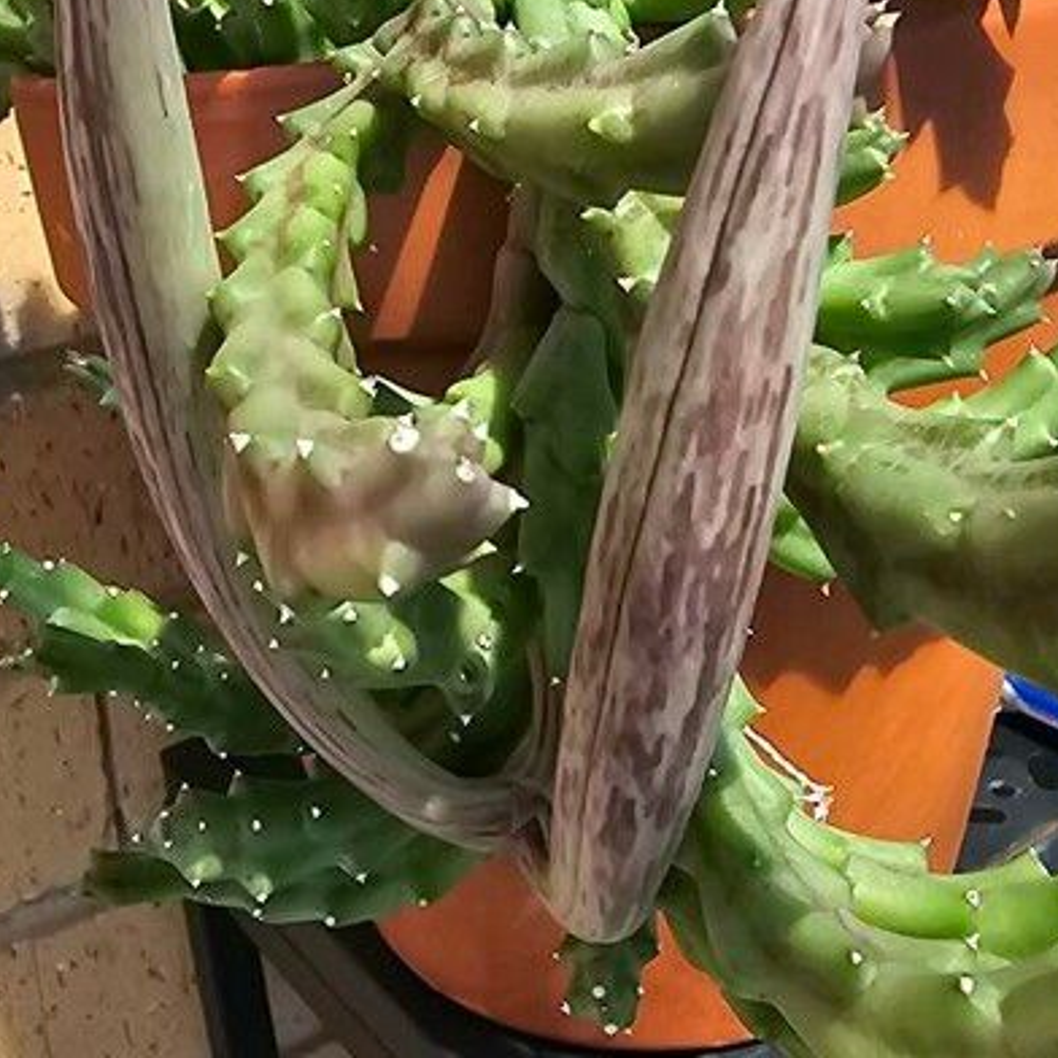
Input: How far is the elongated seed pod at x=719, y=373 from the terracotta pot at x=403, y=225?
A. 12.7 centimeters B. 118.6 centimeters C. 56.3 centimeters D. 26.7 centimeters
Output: A. 12.7 centimeters
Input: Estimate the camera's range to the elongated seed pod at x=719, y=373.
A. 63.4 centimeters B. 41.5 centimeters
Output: B. 41.5 centimeters
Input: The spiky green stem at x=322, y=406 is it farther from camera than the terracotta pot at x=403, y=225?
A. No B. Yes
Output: A. No
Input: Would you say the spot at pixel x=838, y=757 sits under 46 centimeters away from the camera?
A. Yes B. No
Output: B. No
